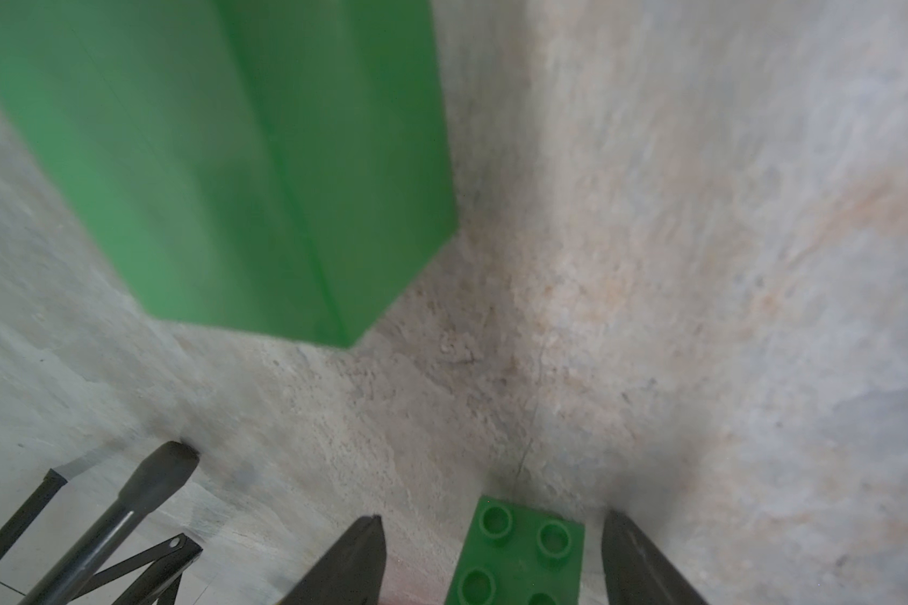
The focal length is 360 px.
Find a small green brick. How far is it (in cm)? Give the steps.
Location: (518, 562)
Edges: (458, 562), (580, 576)
Span in pixels = √((580 − 458)² + (576 − 562)²) = 123 px
Real span ≈ 2.9 cm
Depth = focal length × real span / span in pixels = 360 × 2.9 / 123 = 8.5 cm
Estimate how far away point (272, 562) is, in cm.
24.4
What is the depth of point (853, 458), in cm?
6.0
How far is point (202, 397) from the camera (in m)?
0.127
